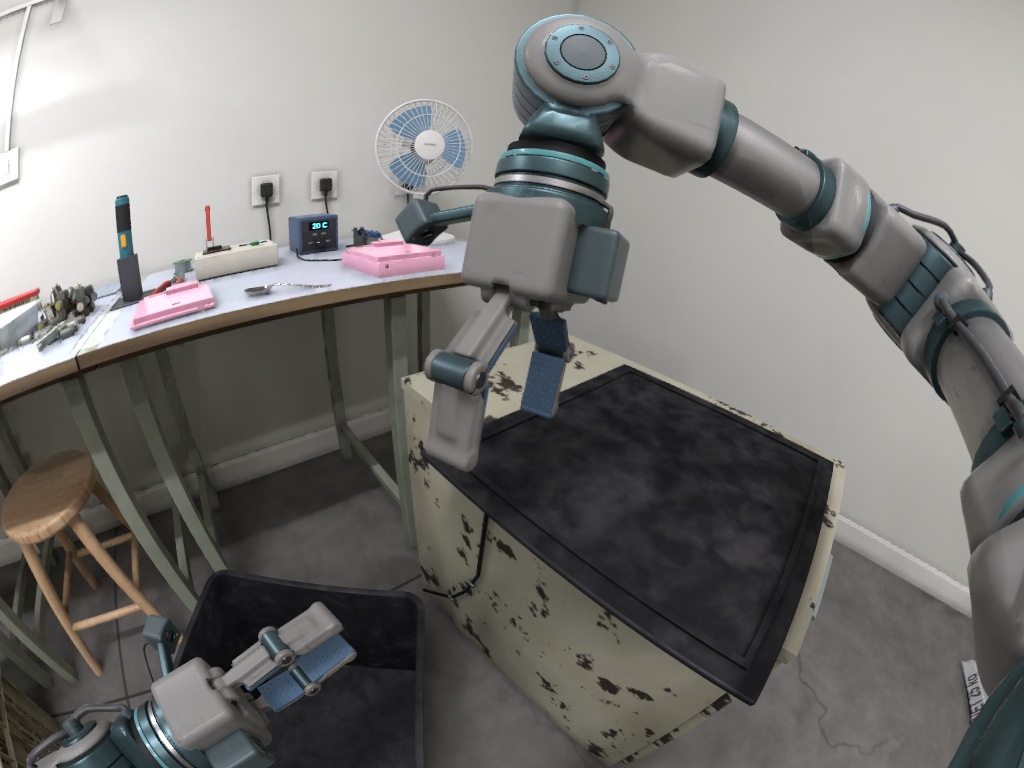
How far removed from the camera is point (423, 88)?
3.388ft

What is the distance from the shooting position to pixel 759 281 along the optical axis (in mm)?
1119

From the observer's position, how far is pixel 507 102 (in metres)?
1.258

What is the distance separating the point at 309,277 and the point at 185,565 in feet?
2.412

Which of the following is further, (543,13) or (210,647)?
(543,13)

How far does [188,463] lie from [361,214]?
98.8 cm

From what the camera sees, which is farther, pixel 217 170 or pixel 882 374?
pixel 882 374

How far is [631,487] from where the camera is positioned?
41.9 cm

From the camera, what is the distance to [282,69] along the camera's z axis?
726 millimetres

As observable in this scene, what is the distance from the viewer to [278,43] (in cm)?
67.3

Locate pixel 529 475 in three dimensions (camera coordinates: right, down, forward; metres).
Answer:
(0.019, 0.100, 0.429)

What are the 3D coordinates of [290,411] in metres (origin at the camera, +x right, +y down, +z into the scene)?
(-0.746, 0.093, 1.196)

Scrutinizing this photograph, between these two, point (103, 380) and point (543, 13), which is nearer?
point (103, 380)

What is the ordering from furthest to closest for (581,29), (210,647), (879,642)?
(879,642) > (210,647) > (581,29)

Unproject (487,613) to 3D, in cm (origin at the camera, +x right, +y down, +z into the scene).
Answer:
(-4.5, 42.6, 65.3)

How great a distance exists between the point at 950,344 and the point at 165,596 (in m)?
1.441

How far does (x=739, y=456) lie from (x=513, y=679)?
0.637m

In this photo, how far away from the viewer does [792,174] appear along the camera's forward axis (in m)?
0.175

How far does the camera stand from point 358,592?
571mm

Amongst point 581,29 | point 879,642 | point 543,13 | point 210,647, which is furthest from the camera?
point 543,13

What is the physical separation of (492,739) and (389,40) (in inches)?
72.44

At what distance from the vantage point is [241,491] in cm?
109.2

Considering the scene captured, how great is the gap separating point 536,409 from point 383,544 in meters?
0.931
